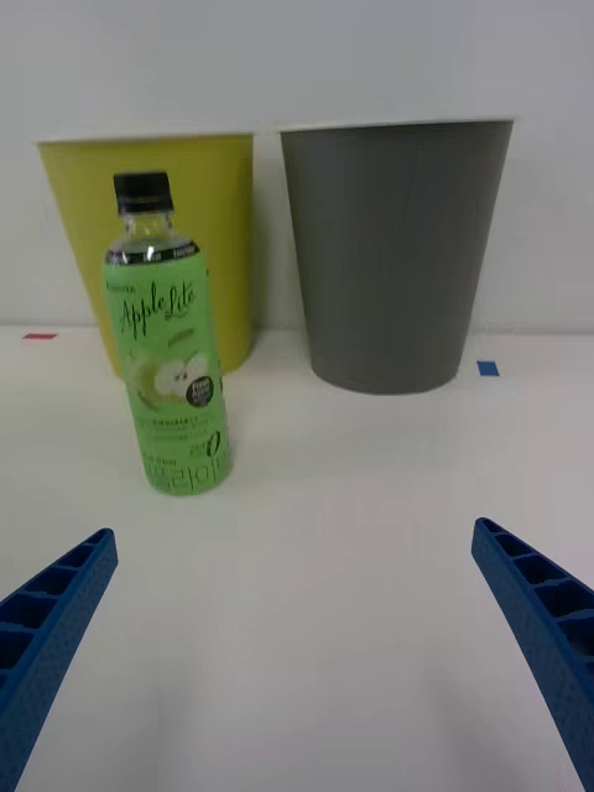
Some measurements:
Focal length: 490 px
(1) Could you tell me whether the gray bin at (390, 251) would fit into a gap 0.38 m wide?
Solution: Yes
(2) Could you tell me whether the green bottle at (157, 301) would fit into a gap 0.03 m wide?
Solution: No
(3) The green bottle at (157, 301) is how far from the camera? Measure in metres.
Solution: 0.271 m
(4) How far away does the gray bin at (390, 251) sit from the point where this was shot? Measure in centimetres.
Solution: 38.9 cm
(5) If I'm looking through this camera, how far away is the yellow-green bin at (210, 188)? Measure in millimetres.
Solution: 412 mm
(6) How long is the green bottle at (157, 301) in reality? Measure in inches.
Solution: 8.0 in
